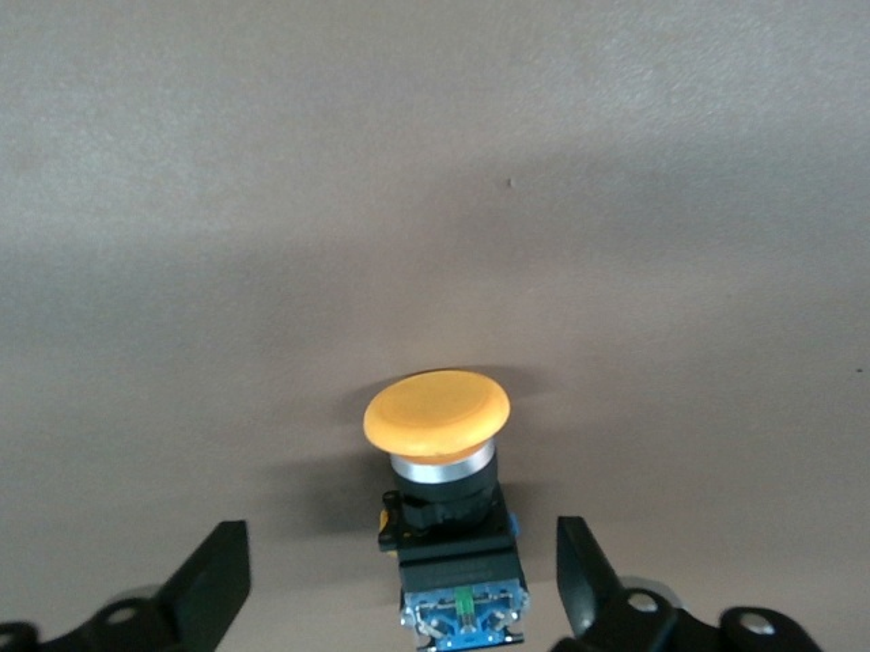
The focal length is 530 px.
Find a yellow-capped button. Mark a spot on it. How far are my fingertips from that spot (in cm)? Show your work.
Where the fingertips would meet: at (406, 530), depth ~ 16.4 cm
Yellow-capped button: at (437, 414), depth ~ 13.6 cm
Ahead = object depth - fingertip depth = 13.6 - 16.4 = -2.8 cm
Right of the fingertips ~ 1.0 cm
Down from the fingertips ~ -4.1 cm
Straight-line distance = sqrt(ahead**2 + right**2 + down**2) = sqrt((-2.8)**2 + 1.0**2 + (-4.1)**2) = 5.1 cm
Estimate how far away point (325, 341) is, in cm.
15.3
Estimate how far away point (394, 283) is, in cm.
14.9
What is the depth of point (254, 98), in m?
0.134
